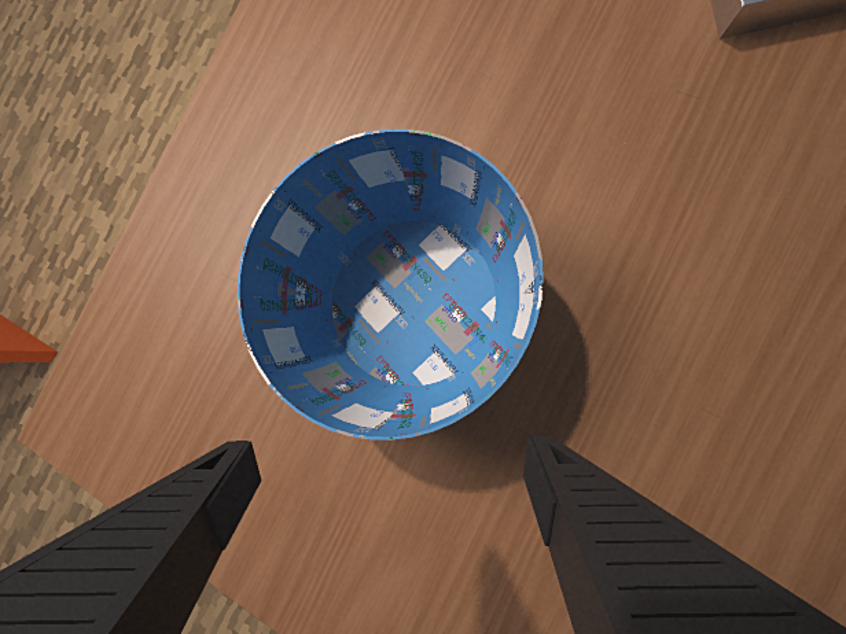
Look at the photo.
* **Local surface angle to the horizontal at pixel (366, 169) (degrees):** 80 deg
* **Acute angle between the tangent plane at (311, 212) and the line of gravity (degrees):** 11 deg
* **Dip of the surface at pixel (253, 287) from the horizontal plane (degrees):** 86 deg
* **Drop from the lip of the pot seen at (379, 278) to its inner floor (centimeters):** 6 cm
